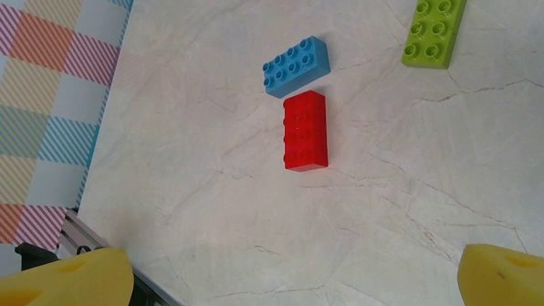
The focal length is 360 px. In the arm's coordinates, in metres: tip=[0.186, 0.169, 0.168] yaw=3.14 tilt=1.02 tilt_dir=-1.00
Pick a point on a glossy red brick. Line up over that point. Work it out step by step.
Glossy red brick: pixel (305, 110)
Where the gripper would land: (478, 257)
Offset right in the picture ≈ -0.110 m
Offset up in the picture ≈ 0.118 m
Picture right, in the arm's axes = (cos(yaw), sin(yaw)) = (cos(3.14), sin(3.14)) = (-1.000, 0.002)
Picture up, in the arm's axes = (-sin(yaw), cos(yaw)) = (-0.002, -1.000)
Move = offset right × picture right + offset up × picture up = -0.110 × (-1.000, 0.002) + 0.118 × (-0.002, -1.000) = (0.110, -0.118) m
Goal = tip + move = (0.186, 0.169) + (0.110, -0.118) = (0.296, 0.051) m
Distance to move = √(0.110² + (-0.118)²) = 0.161 m
Lined up to begin with (within 0.02 m)? 0.161 ≥ 0.02, so no
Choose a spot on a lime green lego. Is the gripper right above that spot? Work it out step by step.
Lime green lego: pixel (436, 18)
Where the gripper would land: (478, 257)
Offset right in the picture ≈ 0.004 m
Offset up in the picture ≈ 0.156 m
Picture right, in the arm's axes = (cos(yaw), sin(yaw)) = (cos(3.14), sin(3.14)) = (-1.000, 0.002)
Picture up, in the arm's axes = (-sin(yaw), cos(yaw)) = (-0.002, -1.000)
Move = offset right × picture right + offset up × picture up = 0.004 × (-1.000, 0.002) + 0.156 × (-0.002, -1.000) = (-0.004, -0.156) m
Goal = tip + move = (0.186, 0.169) + (-0.004, -0.156) = (0.182, 0.013) m
Distance to move = √((-0.004)² + (-0.156)²) = 0.156 m
Lined up (within 0.02 m)? 0.156 ≥ 0.02, so no
